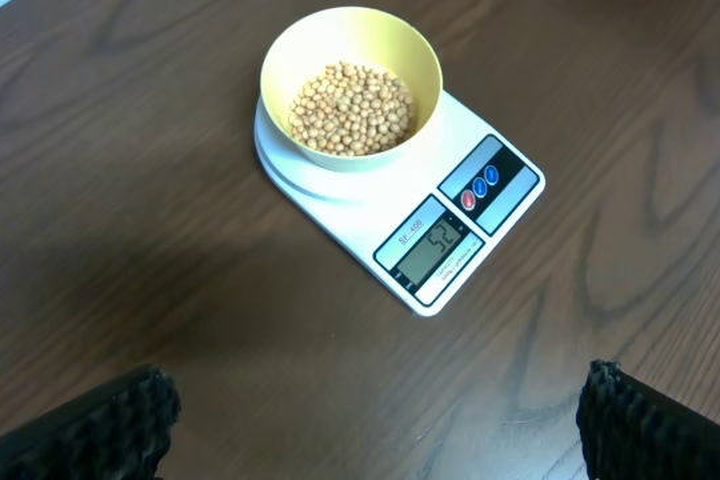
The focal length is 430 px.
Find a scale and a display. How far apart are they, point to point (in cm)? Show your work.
Scale: at (352, 220), depth ≈ 31.4 cm
Display: at (432, 243), depth ≈ 31.6 cm
Gap across the image ≈ 6.0 cm
Depth gap = 31.6 - 31.4 = 0.2 cm
Distance = sqrt(gap across the image^2 + depth gap^2) = sqrt(6.0^2 + 0.2^2) = 6.0 cm
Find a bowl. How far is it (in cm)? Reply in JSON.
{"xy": [302, 40], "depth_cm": 30.3}
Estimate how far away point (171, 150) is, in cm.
35.2
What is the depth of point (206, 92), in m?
0.372
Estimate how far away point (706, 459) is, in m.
0.063
